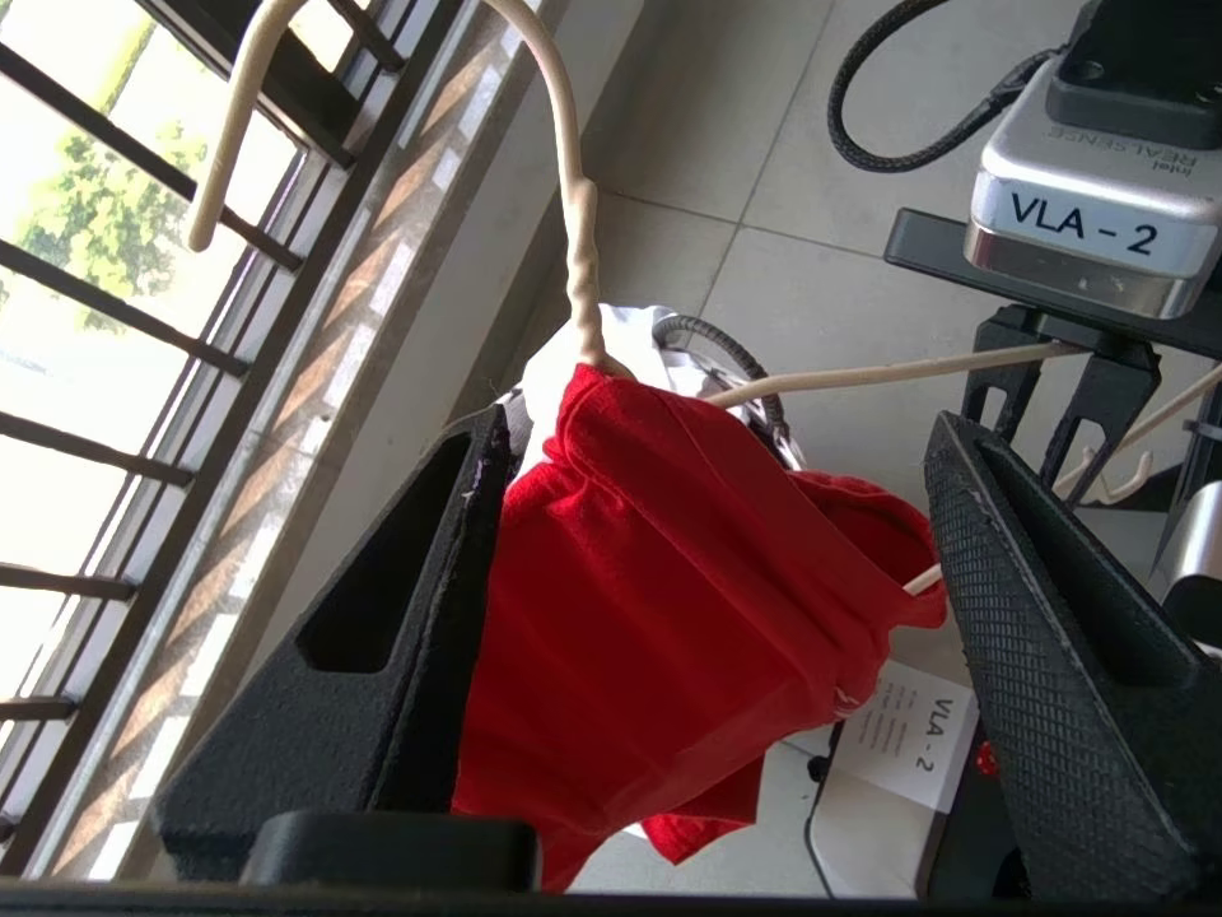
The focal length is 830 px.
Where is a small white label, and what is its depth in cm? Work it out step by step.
Pixel: (906, 734)
Edges: (888, 790), (930, 675)
Apparent span = sqrt((930 - 888)^2 + (790 - 675)^2) = 122 px
True span: about 10.2 cm
Distance = focal length * true span / apparent span = 830 * 10.2 / 122 = 69.4 cm
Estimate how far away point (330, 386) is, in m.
0.931
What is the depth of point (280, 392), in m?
0.936
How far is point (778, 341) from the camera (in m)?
1.104
